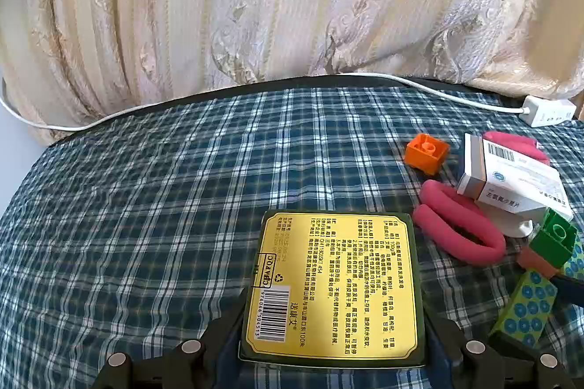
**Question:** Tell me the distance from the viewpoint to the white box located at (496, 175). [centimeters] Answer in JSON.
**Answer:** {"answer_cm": 17.3}

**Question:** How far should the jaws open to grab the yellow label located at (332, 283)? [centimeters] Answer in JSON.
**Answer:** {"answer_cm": 5.9}

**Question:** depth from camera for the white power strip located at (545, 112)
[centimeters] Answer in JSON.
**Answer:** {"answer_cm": 30.7}

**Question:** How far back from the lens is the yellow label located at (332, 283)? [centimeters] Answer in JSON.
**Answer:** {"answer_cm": 9.6}

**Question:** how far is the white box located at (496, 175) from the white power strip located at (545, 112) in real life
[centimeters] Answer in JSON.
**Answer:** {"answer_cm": 29.2}

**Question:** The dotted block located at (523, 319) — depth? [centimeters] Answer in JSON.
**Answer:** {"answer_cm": 12.9}

